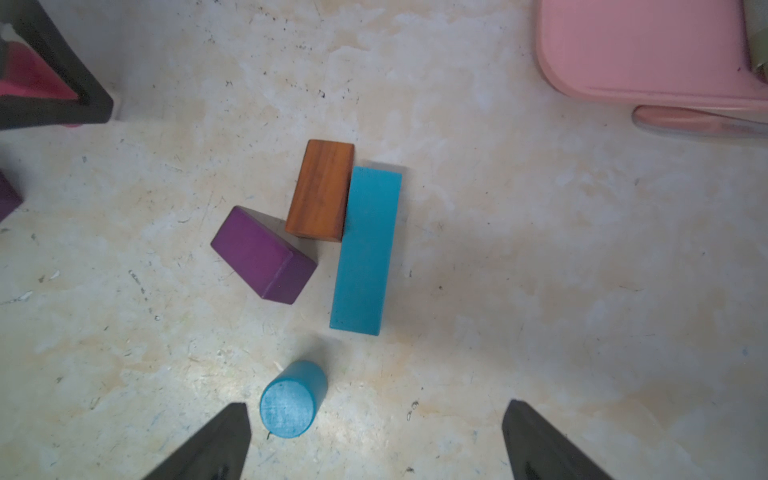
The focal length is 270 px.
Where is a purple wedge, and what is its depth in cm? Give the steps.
Location: (262, 254)
Endpoints: (221, 226), (301, 290)
Apparent size = √((301 − 221)² + (290 − 226)²) = 102 px
Actual size ≈ 6.1 cm
Distance = focal length × actual size ÷ apparent size = 270 × 6.1 ÷ 102 = 16.1 cm
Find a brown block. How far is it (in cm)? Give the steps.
Location: (321, 190)
Endpoints: (312, 238), (327, 141)
Apparent size = √((327 − 312)² + (238 − 141)²) = 98 px
Actual size ≈ 6.0 cm
Distance = focal length × actual size ÷ apparent size = 270 × 6.0 ÷ 98 = 16.5 cm
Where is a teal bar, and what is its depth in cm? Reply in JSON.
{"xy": [365, 249], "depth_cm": 15.6}
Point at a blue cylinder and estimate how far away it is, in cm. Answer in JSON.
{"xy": [293, 399], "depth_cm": 13.7}
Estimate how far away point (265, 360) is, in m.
0.166
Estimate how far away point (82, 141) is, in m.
0.173
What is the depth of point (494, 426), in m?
0.164
